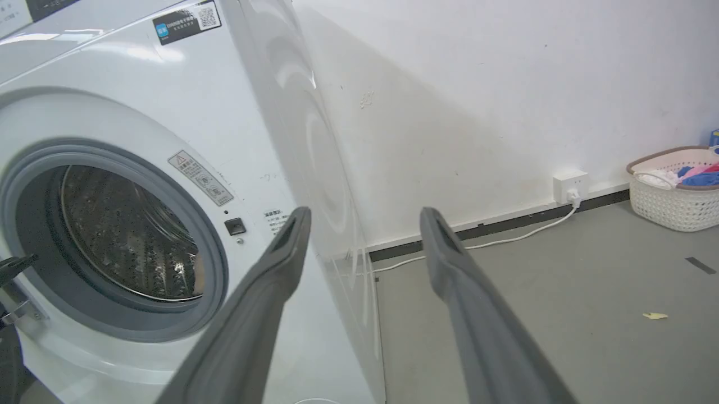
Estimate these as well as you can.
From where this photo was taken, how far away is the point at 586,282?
26.7 in
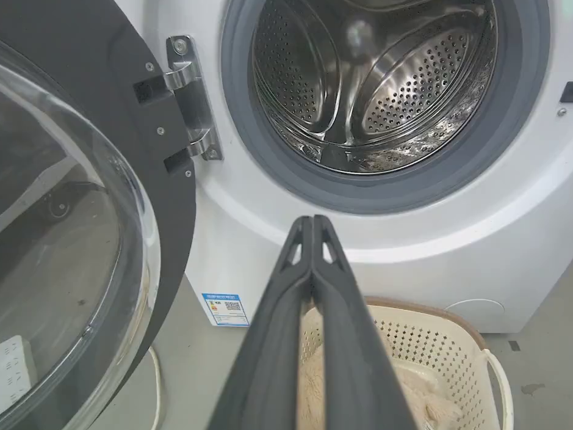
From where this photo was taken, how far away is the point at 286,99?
16.5 in
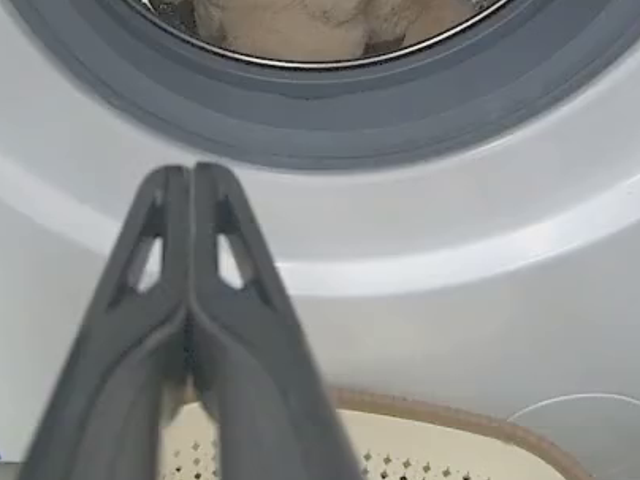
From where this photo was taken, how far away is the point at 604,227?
17.4 in
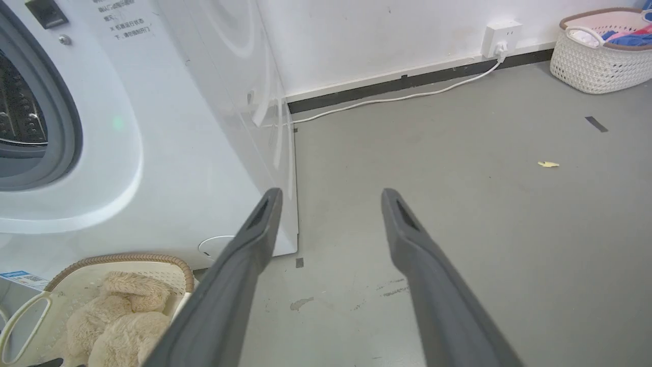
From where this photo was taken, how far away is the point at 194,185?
12.7 in
